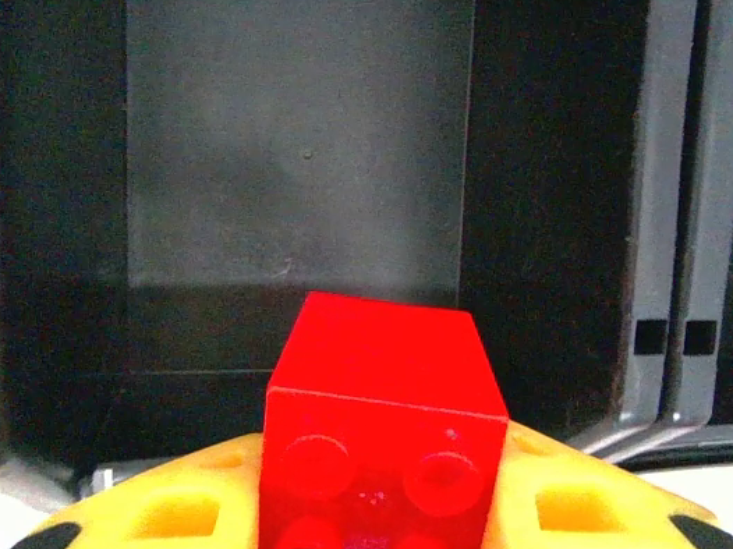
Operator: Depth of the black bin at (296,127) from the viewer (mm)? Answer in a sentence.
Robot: That's 155 millimetres.
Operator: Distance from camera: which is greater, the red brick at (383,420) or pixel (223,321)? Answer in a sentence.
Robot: The more distant is pixel (223,321).
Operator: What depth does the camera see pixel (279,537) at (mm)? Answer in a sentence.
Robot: It's about 60 millimetres away.
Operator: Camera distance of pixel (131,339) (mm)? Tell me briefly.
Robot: Roughly 155 millimetres from the viewpoint.
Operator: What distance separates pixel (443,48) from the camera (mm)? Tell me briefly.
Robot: About 160 millimetres from the camera.
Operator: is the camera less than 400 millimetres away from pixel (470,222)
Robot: yes
